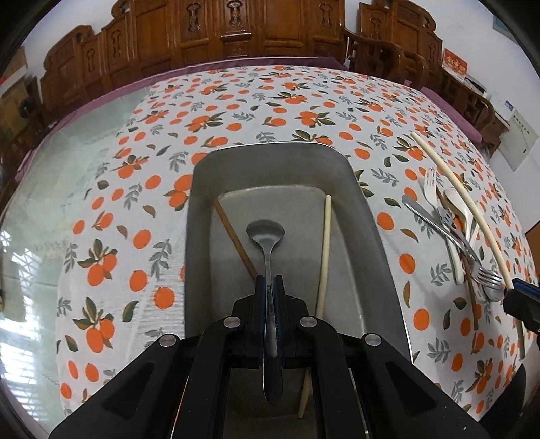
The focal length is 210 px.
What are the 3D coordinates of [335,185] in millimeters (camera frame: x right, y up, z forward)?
(59, 40, 179)

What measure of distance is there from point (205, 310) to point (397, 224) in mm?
197

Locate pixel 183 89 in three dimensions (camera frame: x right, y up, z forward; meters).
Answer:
(-0.188, 0.306, 0.350)

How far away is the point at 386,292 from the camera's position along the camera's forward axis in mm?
114

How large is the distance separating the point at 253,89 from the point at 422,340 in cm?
45.3

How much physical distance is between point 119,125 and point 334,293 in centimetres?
45.7

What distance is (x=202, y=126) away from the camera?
0.27 m

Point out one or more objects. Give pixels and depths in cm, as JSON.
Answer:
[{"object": "steel tray", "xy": [202, 202], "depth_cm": 16.1}, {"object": "dark chopstick", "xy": [235, 238], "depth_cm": 17.3}, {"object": "metal spoon", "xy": [266, 237], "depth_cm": 16.6}, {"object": "pale chopstick", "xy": [325, 256], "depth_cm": 16.7}]

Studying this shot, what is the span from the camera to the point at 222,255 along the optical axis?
0.17 metres

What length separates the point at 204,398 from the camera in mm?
42

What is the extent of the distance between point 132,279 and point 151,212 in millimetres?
72

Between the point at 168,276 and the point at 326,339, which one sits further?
the point at 168,276

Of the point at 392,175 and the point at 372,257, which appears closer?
the point at 372,257

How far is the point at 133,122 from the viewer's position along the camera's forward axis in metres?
0.29

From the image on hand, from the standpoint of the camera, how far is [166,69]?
0.78m

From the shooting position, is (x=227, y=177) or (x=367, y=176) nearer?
(x=227, y=177)

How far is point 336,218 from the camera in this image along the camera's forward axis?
0.612ft

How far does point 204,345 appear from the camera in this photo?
65 millimetres
